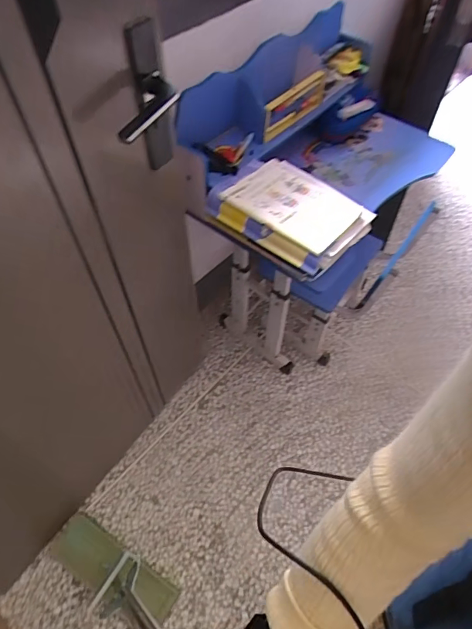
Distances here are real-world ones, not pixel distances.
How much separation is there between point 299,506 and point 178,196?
0.929 meters

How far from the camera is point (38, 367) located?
4.188ft

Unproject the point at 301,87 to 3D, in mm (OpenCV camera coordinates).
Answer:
(155, -537, 1021)

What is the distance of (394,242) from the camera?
1.851 metres

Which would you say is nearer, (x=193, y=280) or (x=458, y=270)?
(x=193, y=280)

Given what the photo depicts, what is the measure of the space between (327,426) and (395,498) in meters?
1.091

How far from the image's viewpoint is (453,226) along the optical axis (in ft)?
6.015

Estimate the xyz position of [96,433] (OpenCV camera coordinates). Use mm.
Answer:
(-448, 384, 1391)

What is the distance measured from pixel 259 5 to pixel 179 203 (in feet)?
1.581

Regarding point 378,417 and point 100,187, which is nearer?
point 100,187

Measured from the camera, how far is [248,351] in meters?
1.535

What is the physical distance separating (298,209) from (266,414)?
0.730 m

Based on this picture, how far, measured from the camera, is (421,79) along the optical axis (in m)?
1.013

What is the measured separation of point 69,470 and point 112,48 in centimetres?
120.8

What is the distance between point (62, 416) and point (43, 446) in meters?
0.112

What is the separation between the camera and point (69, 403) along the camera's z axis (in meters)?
1.340

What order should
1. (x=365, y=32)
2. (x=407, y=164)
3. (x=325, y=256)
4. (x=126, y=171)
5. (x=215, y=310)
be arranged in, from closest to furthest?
(x=325, y=256) → (x=126, y=171) → (x=407, y=164) → (x=365, y=32) → (x=215, y=310)

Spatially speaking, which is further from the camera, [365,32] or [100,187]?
[365,32]

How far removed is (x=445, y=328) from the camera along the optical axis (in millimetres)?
1579

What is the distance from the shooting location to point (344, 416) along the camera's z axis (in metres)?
1.408

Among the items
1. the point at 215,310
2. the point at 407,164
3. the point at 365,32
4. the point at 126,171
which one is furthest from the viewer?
the point at 215,310

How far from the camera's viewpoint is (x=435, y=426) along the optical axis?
0.305 meters

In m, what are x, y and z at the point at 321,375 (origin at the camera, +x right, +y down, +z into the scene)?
(0.291, 0.209, 1.481)
